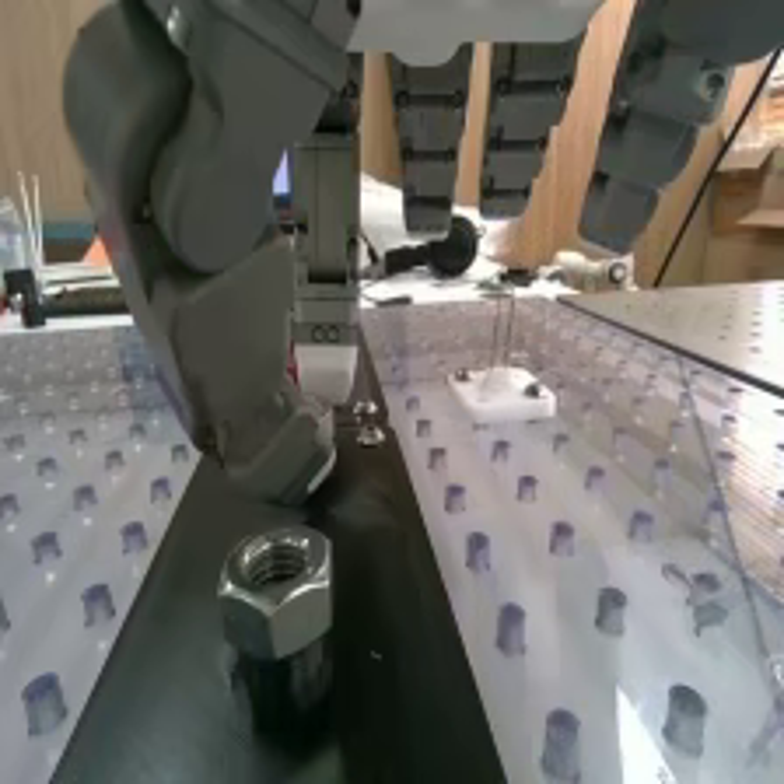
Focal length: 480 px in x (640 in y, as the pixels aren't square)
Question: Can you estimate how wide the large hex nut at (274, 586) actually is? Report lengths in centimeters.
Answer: About 2 centimeters, judging by the image.

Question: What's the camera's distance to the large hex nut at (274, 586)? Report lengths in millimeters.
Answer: The large hex nut at (274, 586) sits about 77 millimeters away.

